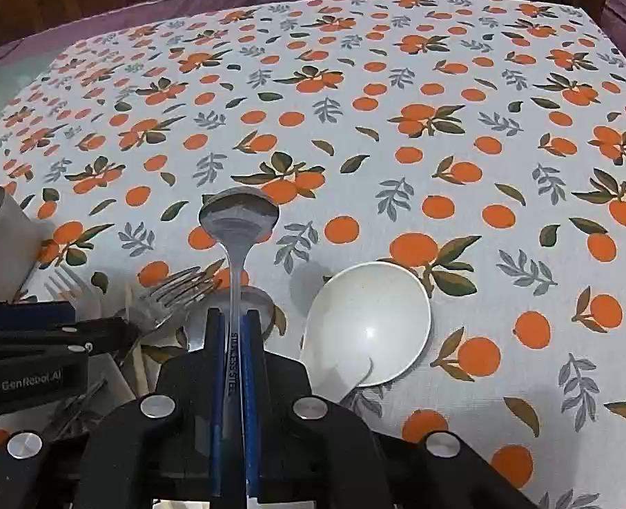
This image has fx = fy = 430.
Question: camera to the spot at pixel <153, 490> distance pls
Answer: approximately 0.067 metres

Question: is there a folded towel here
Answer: no

Question: What is the distance between the camera and the spot at pixel <303, 165>?
Answer: approximately 0.297 metres

Question: Locate a steel spoon with one point.
Answer: <238, 215>

